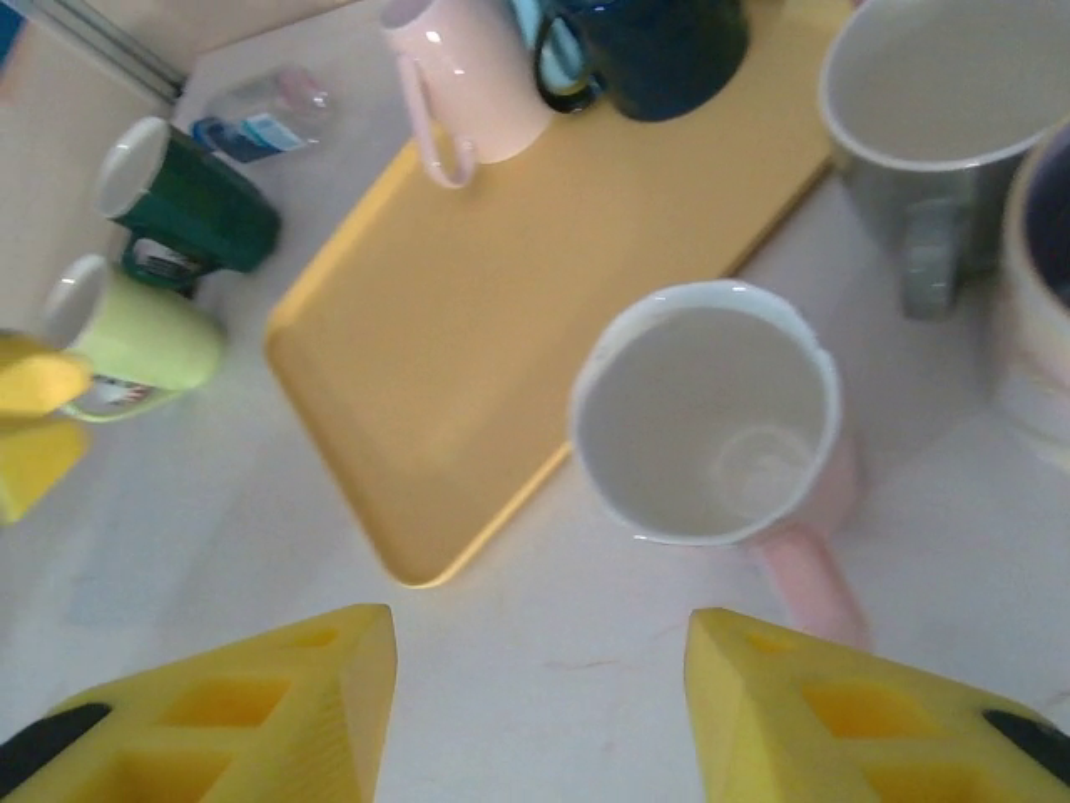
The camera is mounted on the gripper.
**Question:** Straight-line distance, the pale green mug @ x=146, y=342 to the dark green cup @ x=164, y=188?
**Answer:** About 4.4 in

**Question:** Set the gripper width for the dark green cup @ x=164, y=188: how wide is it?
**Answer:** About 2.9 in

**Question:** From this vantage point, how far off is the pink mug @ x=458, y=49?
**Answer:** About 14.4 in

**Question:** How far into the scene is the dark green cup @ x=164, y=188, counting from the camera?
**Answer:** About 17.9 in

